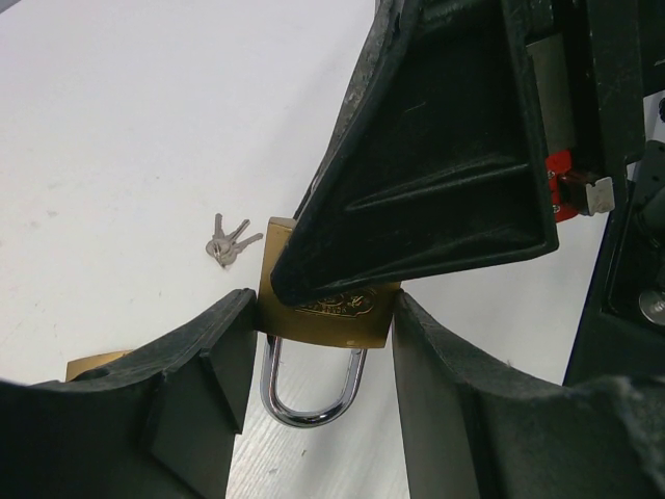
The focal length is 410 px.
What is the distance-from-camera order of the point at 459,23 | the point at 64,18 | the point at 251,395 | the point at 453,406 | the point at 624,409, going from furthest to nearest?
the point at 64,18 → the point at 251,395 → the point at 459,23 → the point at 453,406 → the point at 624,409

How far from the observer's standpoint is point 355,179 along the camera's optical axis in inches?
4.46

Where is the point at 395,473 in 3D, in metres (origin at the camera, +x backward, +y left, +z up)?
(-0.269, -0.039, -0.146)

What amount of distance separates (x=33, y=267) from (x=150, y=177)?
0.121m

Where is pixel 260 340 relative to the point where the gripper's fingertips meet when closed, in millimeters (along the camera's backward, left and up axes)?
(-157, 53, -49)

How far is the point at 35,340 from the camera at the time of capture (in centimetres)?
30.5

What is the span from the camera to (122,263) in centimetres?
33.5

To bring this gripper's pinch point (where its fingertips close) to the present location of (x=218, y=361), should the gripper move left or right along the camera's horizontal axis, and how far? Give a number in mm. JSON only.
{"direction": "left", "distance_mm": 25}

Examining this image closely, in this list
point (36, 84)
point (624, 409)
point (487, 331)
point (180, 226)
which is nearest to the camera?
point (624, 409)

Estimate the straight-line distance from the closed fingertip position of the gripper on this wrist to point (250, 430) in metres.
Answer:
0.176

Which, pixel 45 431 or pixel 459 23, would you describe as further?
pixel 459 23

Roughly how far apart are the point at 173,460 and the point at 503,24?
112 millimetres

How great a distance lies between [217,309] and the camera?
4.71 inches

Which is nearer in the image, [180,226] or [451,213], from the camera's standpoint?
[451,213]

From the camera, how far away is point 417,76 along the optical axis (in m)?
0.102

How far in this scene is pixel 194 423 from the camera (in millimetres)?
86

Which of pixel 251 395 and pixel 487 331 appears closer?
pixel 251 395

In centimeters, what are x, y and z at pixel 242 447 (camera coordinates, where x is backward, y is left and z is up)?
(-27.4, 6.4, -13.2)

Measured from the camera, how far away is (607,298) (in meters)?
0.322

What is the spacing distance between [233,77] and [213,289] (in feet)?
0.797

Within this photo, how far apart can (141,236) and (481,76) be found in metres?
0.320

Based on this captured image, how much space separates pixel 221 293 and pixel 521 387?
28.6 centimetres

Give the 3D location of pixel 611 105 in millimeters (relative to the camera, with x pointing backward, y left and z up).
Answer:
(-92, -63, 34)

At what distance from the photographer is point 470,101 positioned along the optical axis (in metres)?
0.103

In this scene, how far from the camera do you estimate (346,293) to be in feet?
0.438

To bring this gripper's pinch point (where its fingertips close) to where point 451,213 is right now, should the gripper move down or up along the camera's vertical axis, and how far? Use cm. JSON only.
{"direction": "up", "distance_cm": 2.7}
